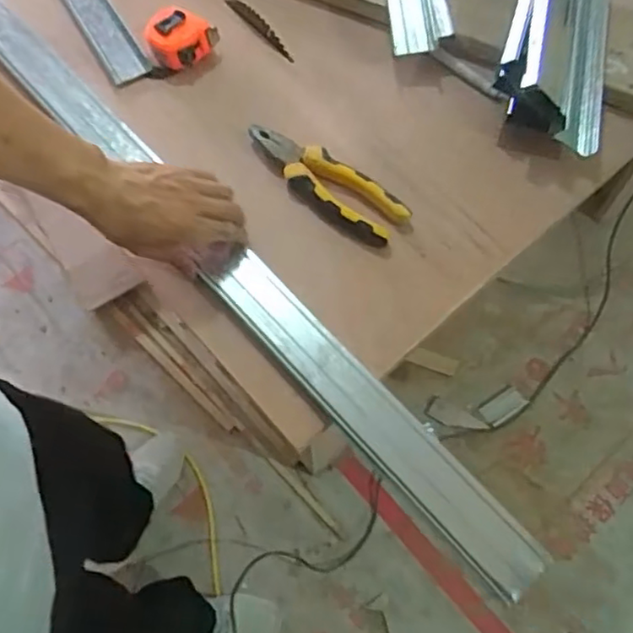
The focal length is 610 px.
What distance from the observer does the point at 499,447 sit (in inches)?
49.29

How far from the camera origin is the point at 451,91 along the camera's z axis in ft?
2.290

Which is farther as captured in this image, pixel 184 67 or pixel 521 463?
pixel 521 463

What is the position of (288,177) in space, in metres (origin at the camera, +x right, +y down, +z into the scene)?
(-0.029, -0.143, 0.628)

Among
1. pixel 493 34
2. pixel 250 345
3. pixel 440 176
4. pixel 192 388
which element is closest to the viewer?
pixel 250 345

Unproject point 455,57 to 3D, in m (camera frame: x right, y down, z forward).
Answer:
(0.158, -0.295, 0.696)

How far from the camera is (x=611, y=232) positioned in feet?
4.661

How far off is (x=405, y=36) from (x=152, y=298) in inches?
35.07

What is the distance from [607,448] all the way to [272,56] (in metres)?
1.026

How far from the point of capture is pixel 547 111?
0.622 meters

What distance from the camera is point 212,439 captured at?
127.6 centimetres

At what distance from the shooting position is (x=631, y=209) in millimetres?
1440

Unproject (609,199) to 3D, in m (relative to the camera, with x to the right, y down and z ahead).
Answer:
(0.654, -0.261, 1.360)

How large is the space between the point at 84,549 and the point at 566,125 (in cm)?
98.1

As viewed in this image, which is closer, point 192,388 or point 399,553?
point 399,553

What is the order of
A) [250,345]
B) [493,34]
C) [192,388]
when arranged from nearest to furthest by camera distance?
[250,345] < [493,34] < [192,388]

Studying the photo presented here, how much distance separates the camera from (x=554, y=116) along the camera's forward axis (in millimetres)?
617

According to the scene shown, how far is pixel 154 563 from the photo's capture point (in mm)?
1157

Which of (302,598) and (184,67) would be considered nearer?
(184,67)

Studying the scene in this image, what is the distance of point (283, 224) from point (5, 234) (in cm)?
103.3

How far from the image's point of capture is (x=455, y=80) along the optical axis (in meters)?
0.699

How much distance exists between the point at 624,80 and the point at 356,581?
942 mm

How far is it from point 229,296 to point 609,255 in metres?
1.135
